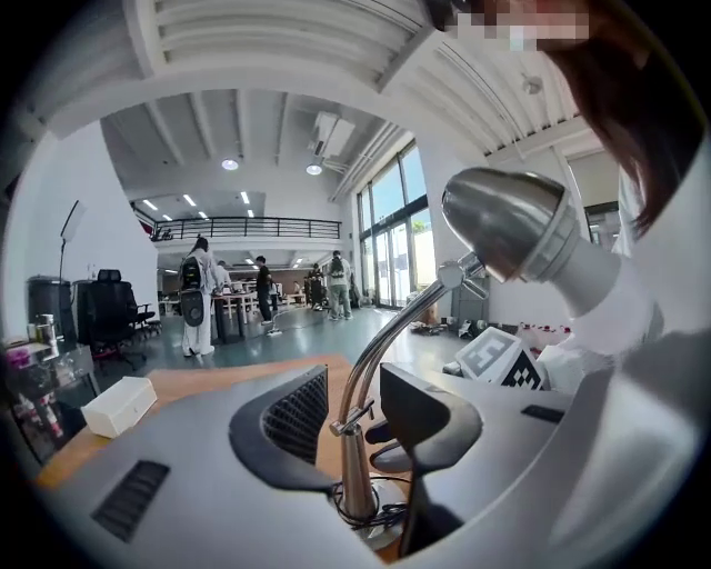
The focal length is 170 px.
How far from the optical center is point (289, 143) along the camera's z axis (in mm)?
4516

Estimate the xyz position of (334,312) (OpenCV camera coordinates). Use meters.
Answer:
(-0.487, 0.771, 4.114)

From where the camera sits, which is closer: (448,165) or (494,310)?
(494,310)

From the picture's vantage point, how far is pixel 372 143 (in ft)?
12.931

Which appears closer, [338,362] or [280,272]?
[338,362]

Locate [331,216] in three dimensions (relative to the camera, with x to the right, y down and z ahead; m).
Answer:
(-0.925, -2.667, 6.489)

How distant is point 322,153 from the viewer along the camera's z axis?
4.428 m

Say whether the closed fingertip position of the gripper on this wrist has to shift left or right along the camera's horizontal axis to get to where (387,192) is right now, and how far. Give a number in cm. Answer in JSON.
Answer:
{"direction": "right", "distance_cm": 99.7}

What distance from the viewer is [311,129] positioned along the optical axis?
13.432 ft

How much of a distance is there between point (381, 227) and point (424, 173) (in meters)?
2.202

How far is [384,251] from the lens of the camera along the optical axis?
504.3cm

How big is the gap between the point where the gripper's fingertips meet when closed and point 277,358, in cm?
227.7

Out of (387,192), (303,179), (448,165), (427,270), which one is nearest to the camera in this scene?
(448,165)

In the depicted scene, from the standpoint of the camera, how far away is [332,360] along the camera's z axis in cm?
79.7

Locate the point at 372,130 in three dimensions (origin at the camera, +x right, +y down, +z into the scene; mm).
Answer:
(537, -4470, 3934)

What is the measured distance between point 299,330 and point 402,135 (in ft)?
17.970

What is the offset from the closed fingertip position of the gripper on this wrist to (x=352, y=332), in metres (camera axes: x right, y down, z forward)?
(-0.041, 0.883, 2.890)

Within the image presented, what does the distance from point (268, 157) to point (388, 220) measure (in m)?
5.167

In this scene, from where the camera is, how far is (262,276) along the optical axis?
12.944 ft

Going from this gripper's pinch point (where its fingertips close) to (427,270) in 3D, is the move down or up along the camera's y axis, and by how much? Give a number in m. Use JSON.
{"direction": "up", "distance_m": 0.317}

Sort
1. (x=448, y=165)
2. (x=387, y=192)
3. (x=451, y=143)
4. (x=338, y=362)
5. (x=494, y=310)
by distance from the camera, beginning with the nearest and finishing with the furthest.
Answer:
(x=338, y=362), (x=451, y=143), (x=494, y=310), (x=448, y=165), (x=387, y=192)

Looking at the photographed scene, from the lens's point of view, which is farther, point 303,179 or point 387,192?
point 303,179

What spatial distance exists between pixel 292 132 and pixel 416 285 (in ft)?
19.429

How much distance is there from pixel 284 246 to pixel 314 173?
2717 millimetres

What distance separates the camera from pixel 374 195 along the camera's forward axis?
17.545 ft

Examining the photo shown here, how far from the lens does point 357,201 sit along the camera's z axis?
239.49 inches

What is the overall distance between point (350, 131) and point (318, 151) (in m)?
1.083
